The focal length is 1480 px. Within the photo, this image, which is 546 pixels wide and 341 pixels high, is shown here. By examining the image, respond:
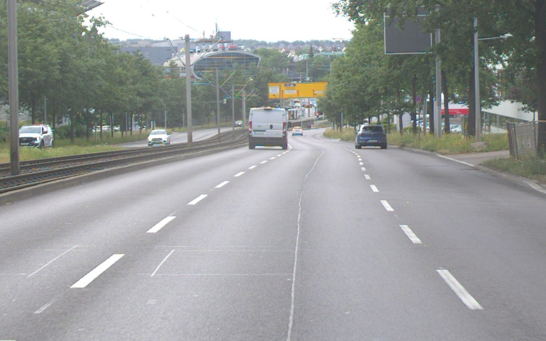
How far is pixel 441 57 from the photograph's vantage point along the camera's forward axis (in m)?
78.9

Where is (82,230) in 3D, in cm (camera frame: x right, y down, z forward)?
(-241, 75, 1877)

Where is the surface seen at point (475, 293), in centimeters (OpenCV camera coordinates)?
(170, 103, 1247)

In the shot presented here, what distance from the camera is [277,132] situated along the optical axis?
78781 mm

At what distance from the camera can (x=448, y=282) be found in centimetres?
1345

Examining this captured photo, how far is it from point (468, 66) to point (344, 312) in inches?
2603

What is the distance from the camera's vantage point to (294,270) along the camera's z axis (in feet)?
46.8

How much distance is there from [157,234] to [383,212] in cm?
549

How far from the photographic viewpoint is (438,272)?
14235 millimetres

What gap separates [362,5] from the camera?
213 ft

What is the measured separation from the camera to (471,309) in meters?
11.4

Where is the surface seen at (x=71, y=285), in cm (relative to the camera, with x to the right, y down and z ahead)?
(-175, 99, 1287)

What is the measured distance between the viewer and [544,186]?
30885 mm

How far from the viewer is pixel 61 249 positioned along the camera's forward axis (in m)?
16.2
